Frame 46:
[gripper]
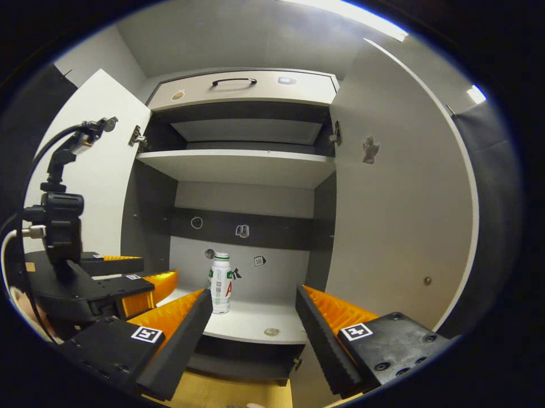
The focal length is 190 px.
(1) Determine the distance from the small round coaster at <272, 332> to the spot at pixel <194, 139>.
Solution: 74.9 cm
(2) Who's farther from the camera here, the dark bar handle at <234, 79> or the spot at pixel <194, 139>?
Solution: the spot at pixel <194, 139>
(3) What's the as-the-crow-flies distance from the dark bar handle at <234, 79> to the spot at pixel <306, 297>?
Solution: 50.6 cm
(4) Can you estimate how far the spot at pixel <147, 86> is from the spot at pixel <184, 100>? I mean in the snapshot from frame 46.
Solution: 126.2 cm
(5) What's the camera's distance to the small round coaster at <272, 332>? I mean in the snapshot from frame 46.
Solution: 32.7 cm
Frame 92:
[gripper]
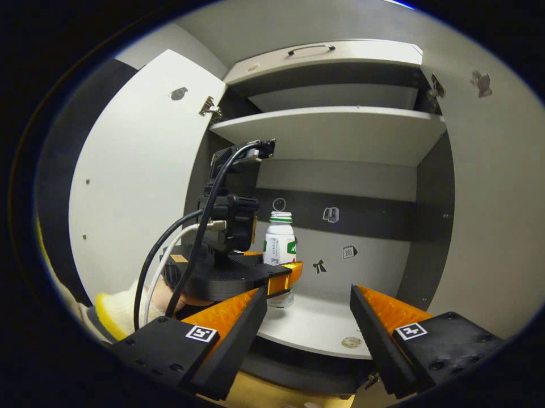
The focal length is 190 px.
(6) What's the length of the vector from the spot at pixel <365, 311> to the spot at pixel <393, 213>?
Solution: 38.0 cm
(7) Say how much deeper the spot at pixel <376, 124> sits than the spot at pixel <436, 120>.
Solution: 8.4 cm
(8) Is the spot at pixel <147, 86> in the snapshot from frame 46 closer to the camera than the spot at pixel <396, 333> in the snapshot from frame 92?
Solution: no
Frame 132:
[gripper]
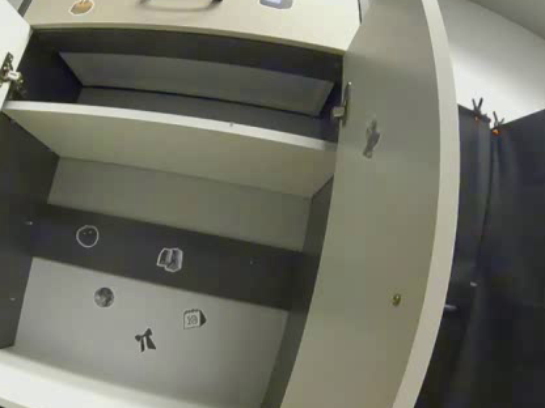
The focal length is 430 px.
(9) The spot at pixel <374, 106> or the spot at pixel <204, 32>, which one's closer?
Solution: the spot at pixel <374, 106>
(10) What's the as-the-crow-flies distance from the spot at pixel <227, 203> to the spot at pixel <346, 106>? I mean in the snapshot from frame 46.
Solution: 46.5 cm
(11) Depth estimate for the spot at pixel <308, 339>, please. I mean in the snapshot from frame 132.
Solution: 43.0 cm
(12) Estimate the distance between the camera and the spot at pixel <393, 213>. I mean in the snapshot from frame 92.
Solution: 37.8 cm
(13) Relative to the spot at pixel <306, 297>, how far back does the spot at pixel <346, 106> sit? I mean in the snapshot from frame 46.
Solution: 14.4 cm
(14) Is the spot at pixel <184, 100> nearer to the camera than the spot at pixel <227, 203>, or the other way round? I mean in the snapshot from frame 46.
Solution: the spot at pixel <184, 100>
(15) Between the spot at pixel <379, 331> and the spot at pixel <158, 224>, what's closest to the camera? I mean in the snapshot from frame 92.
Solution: the spot at pixel <379, 331>
